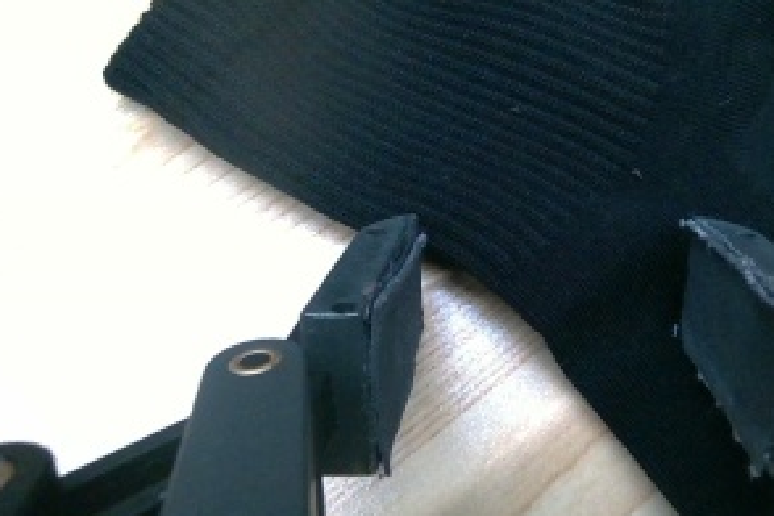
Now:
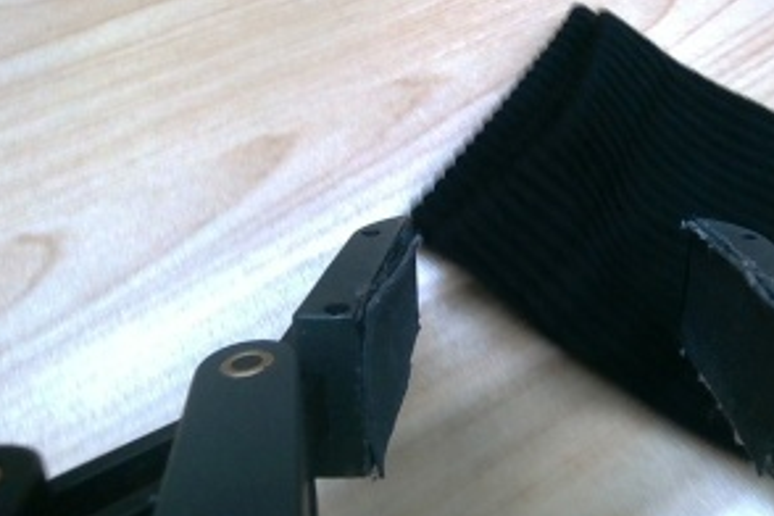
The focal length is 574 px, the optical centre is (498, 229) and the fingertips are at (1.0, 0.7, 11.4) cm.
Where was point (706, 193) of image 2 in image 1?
[424, 184]
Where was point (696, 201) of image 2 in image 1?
[379, 201]
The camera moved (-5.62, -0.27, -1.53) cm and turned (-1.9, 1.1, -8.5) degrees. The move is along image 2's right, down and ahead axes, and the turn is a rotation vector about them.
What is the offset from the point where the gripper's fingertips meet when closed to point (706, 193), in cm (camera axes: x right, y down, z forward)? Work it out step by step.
In image 1: (424, 184)
Lens distortion: small
With the camera's turn undone = (424, 184) rotated by (1.9, -1.1, 8.5) degrees = (421, 153)
Shift in x = 421 − 706 = -285 px
Pixels from centre = 421 − 498 = -77 px
Depth = (focal length × move right − pixels from centre × move ahead) ÷ shift = (574 × (-5.62) − (-77) × (-1.53)) ÷ (-285) = (-3225.88 − 117.81) ÷ (-285) = -3343.69 ÷ (-285) = 11.7 cm
Right of the camera = (x − centre x) × depth ÷ focal length = (706 − 498) × 11.7 ÷ 574 = 4.2 cm
Down from the camera = (y − centre y) × depth ÷ focal length = (193 − 229) × 11.7 ÷ 574 = -0.7 cm
Offset = (right, down, depth) − fingertips = (4.2, -0.7, 11.7) − (1.0, 0.7, 11.4) = (3.2, -1.4, 0.3) cm
Between the fingers? maybe
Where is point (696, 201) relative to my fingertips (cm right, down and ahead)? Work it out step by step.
In image 1: (379, 201)
Lens distortion: small
With the camera's turn undone = (379, 201) rotated by (1.9, -1.1, 8.5) degrees = (374, 164)
Shift in x = 374 − 696 = -322 px
Pixels from centre = 374 − 498 = -124 px
Depth = (focal length × move right − pixels from centre × move ahead) ÷ shift = (574 × (-5.62) − (-124) × (-1.53)) ÷ (-322) = (-3225.88 − 189.72) ÷ (-322) = -3415.6 ÷ (-322) = 10.6 cm
Right of the camera = (x − centre x) × depth ÷ focal length = (696 − 498) × 10.6 ÷ 574 = 3.7 cm
Down from the camera = (y − centre y) × depth ÷ focal length = (201 − 229) × 10.6 ÷ 574 = -0.5 cm
Offset = (right, down, depth) − fingertips = (3.7, -0.5, 10.6) − (1.0, 0.7, 11.4) = (2.7, -1.2, -0.8) cm
Between the fingers? maybe
